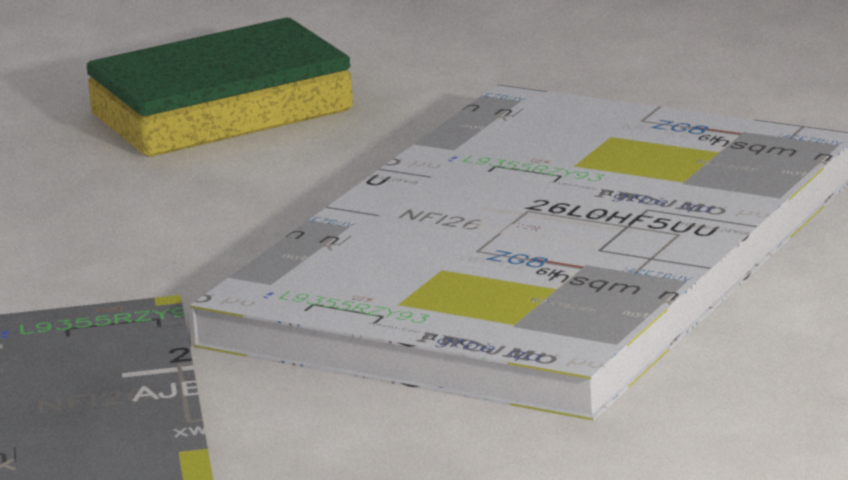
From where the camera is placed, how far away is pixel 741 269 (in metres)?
1.264

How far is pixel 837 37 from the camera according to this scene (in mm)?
1492

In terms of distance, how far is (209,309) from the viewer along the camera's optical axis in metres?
1.230

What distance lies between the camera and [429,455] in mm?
1150

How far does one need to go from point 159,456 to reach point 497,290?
0.153 metres

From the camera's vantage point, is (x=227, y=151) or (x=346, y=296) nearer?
(x=346, y=296)

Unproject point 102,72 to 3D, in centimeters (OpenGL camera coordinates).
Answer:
(-13.2, 6.9, -143.7)

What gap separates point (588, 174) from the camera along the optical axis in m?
1.323

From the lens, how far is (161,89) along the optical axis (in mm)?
1414

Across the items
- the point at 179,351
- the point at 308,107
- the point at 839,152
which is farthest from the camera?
the point at 308,107

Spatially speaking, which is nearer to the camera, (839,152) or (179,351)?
(179,351)

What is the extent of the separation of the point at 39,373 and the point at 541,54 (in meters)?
0.366

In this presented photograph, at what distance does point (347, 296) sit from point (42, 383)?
114mm

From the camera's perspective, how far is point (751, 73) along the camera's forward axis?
145.8cm

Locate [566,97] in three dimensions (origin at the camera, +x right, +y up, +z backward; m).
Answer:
(0.057, 0.057, -1.400)

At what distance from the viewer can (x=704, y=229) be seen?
49.93 inches

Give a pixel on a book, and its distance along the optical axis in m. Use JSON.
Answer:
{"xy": [530, 249], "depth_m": 1.261}
